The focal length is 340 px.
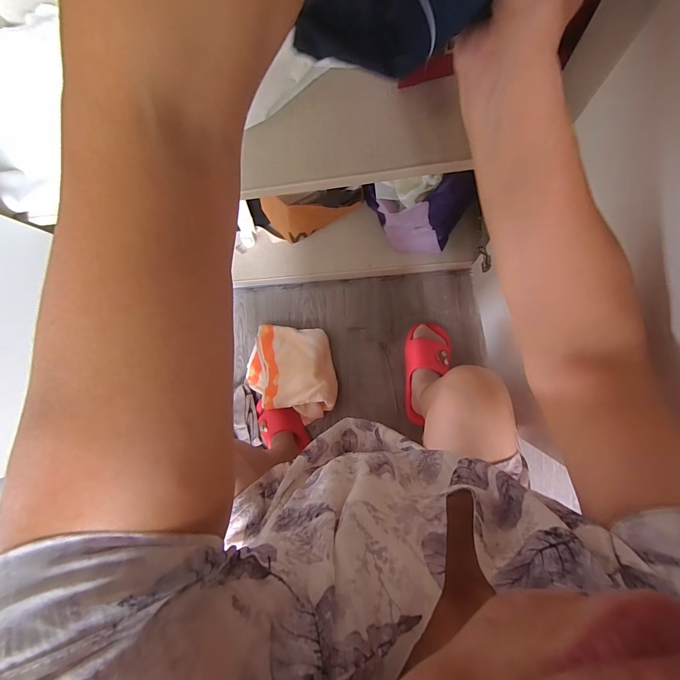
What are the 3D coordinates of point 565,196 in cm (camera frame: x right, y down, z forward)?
(14.4, -9.2, 21.8)

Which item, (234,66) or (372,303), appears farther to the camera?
(372,303)

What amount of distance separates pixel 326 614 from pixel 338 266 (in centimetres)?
74.7

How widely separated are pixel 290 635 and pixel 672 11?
14.49 inches

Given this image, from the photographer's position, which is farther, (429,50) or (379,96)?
(379,96)

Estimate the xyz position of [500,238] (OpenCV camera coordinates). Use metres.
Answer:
(0.120, -0.076, 0.254)

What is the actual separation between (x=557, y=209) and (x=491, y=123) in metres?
0.070

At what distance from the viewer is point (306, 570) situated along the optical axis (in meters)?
0.147

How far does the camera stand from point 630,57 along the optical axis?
0.232 meters

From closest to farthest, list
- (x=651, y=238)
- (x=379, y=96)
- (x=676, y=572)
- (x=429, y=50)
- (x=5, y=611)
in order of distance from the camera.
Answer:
(x=5, y=611) < (x=676, y=572) < (x=429, y=50) < (x=651, y=238) < (x=379, y=96)

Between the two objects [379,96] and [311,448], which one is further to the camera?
[311,448]

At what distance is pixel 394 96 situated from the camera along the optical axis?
390mm

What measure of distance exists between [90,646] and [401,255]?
0.757 metres

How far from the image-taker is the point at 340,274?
82.4 cm

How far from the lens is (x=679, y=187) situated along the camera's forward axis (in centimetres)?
21.4

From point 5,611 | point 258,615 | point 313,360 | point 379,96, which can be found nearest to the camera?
point 5,611

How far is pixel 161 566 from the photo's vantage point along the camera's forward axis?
0.347 ft

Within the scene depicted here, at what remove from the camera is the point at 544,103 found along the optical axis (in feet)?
0.667

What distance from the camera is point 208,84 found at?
0.122m

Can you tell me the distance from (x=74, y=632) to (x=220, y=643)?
0.129 feet

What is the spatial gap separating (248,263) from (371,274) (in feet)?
1.000

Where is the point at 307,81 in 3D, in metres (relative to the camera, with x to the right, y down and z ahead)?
(-0.040, -0.316, 0.414)

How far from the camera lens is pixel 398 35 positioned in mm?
196
